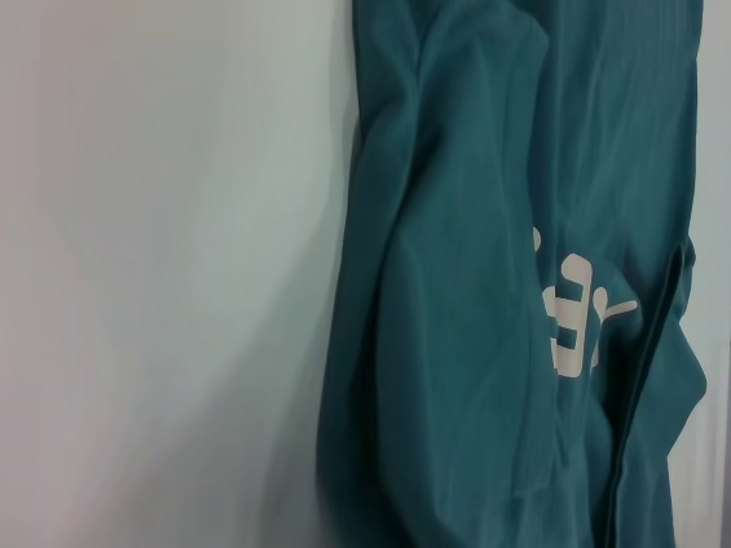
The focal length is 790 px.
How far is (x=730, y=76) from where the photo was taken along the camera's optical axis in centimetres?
86.2

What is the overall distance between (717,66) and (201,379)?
752mm

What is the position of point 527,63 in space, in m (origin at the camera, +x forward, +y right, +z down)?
(0.303, 0.061, -0.080)

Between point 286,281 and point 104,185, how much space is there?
2.33 inches

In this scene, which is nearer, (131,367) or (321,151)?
(131,367)

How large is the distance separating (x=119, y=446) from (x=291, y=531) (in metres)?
0.063

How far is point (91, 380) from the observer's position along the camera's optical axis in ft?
0.490

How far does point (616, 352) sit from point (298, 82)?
0.293 m

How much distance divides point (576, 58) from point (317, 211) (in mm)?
224

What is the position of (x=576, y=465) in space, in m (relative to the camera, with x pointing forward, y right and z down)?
(0.363, 0.097, 0.089)

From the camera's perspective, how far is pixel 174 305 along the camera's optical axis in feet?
0.549

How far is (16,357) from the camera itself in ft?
0.448

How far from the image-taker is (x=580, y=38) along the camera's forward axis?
389mm

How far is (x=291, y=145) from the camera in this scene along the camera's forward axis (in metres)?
0.202

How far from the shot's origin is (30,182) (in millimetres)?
139

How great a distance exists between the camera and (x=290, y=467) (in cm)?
20.1

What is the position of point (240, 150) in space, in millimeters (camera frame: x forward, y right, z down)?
(186, -29, -29)

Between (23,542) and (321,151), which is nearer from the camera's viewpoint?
(23,542)

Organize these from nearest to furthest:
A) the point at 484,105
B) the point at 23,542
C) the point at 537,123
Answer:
1. the point at 23,542
2. the point at 484,105
3. the point at 537,123

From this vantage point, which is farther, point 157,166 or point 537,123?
point 537,123

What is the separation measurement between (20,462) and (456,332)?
0.499ft

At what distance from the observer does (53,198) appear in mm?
143

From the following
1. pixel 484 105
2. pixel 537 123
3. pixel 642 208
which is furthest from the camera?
pixel 642 208
